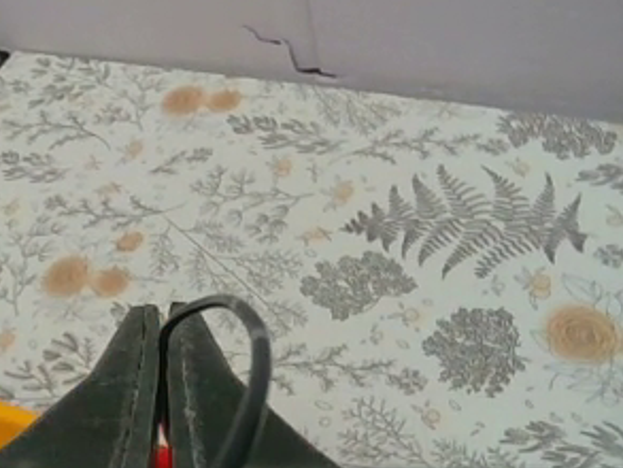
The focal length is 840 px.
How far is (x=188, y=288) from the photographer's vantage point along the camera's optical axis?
0.594 meters

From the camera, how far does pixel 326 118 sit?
684 mm

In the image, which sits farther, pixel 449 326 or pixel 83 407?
pixel 449 326

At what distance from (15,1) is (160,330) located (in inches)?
29.94

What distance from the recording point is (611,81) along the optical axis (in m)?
0.620

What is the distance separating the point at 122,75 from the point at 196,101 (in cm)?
9.7

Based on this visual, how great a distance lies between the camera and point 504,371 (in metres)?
0.512

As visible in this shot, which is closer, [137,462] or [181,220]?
[137,462]

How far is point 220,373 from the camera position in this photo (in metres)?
0.108

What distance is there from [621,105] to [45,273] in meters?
0.439

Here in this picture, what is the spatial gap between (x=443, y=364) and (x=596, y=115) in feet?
0.769

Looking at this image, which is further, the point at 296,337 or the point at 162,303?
the point at 162,303

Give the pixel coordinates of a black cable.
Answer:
(262, 364)

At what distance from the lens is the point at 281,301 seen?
57.2 centimetres

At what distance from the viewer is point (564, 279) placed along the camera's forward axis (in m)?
0.546

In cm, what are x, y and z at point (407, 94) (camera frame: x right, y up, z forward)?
(7.5, 11.3, 69.6)

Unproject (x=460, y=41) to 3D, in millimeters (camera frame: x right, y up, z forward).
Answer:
(108, 143, 641)

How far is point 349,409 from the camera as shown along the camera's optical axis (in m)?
0.511
